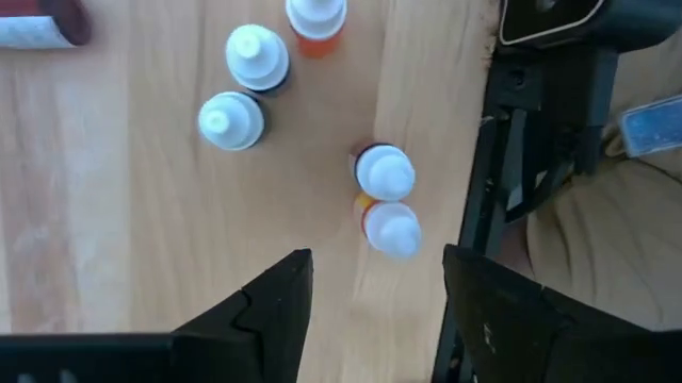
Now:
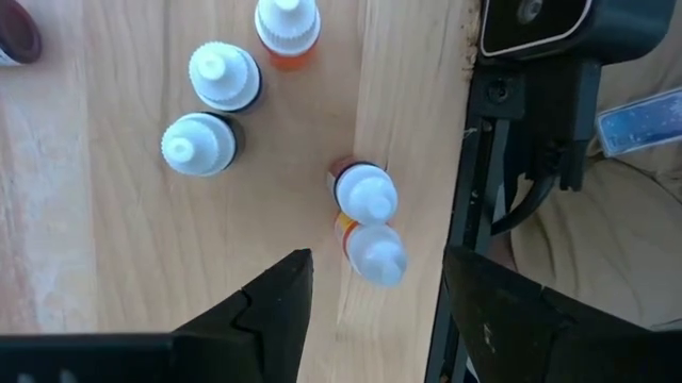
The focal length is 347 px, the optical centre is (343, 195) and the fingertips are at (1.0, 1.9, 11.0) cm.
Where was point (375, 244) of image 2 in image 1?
[393, 220]
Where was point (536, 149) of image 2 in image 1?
[553, 137]
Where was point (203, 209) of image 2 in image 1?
[230, 185]
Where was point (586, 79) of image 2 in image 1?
[602, 66]
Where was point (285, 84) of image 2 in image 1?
[311, 68]
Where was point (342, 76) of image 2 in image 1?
[365, 62]
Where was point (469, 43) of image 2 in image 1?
[488, 32]
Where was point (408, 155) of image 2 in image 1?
[426, 139]
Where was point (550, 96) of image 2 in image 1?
[566, 83]
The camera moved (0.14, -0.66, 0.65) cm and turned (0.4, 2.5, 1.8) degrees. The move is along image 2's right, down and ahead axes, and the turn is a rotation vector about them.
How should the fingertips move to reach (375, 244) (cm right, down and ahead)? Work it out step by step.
Same point in image 1: (393, 220)
Lens distortion: small
With the camera's turn undone = (393, 220) rotated by (-0.4, -2.5, -1.8) degrees = (378, 221)
Disparity in y = 221 - 244 = -23 px
Pixels from centre = 221 - 195 = 26 px
Depth = (focal length * move down - pixels from centre * move ahead) / disparity = (347 * (-0.66) - 26 * 0.65) / (-23) = (-229.02 - 16.9) / (-23) = -245.92 / (-23) = 10.7 cm
Right of the camera = (x - centre x) * depth / focal length = (375 - 343) * 10.7 / 347 = 1.0 cm
Down from the camera = (y - centre y) * depth / focal length = (244 - 195) * 10.7 / 347 = 1.5 cm
Offset = (right, down, depth) - fingertips = (1.0, 1.5, 10.7) - (1.0, 1.9, 11.0) = (0.0, -0.4, -0.3) cm
Is that point where the fingertips would close? yes
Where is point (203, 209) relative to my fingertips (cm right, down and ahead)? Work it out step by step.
Same point in image 1: (230, 185)
Lens distortion: small
With the camera's turn undone = (230, 185) rotated by (-0.4, -2.5, -1.8) degrees = (213, 191)
Disparity in y = 191 - 209 = -18 px
Pixels from centre = 191 - 195 = -4 px
Depth = (focal length * move down - pixels from centre * move ahead) / disparity = (347 * (-0.66) - (-4) * 0.65) / (-18) = (-229.02 - (-2.6)) / (-18) = -226.42 / (-18) = 12.6 cm
Right of the camera = (x - centre x) * depth / focal length = (203 - 343) * 12.6 / 347 = -5.1 cm
Down from the camera = (y - centre y) * depth / focal length = (209 - 195) * 12.6 / 347 = 0.5 cm
Offset = (right, down, depth) - fingertips = (-5.1, 0.5, 12.6) - (1.0, 1.9, 11.0) = (-6.1, -1.4, 1.6) cm
Is that point where the fingertips would close? no
